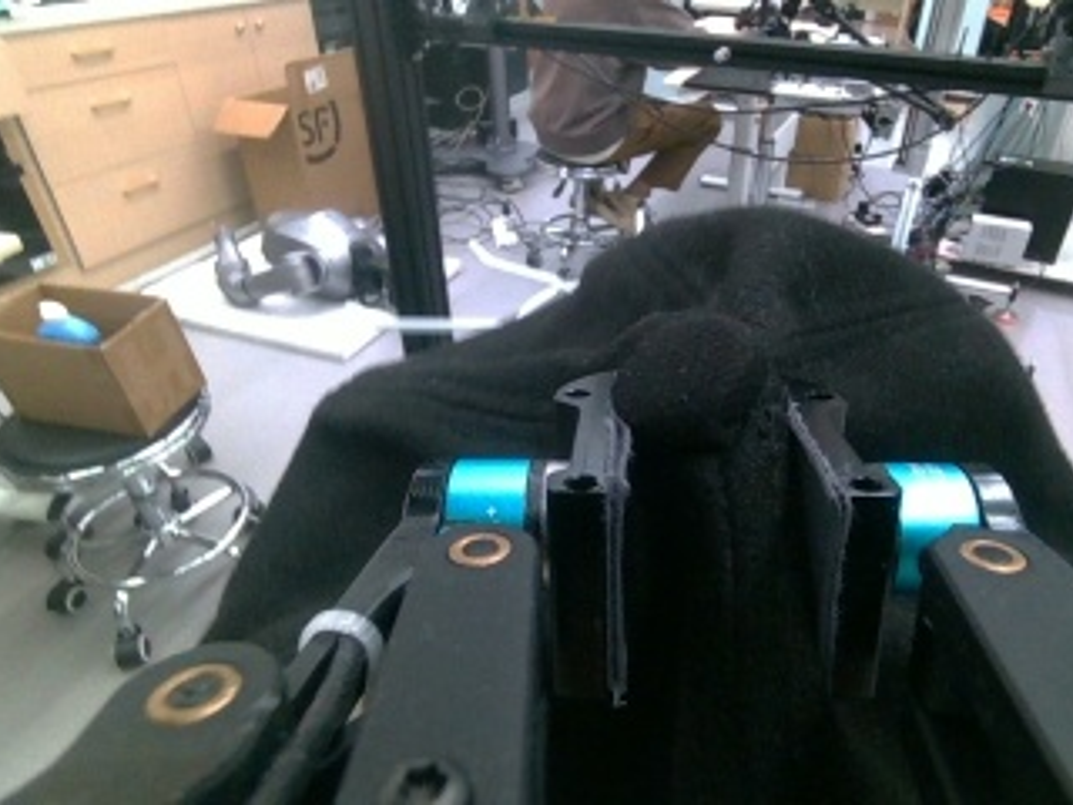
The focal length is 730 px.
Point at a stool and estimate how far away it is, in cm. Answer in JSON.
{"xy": [155, 514], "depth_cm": 138.1}
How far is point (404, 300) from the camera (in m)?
1.47
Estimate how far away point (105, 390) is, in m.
1.11
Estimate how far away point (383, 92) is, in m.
1.23
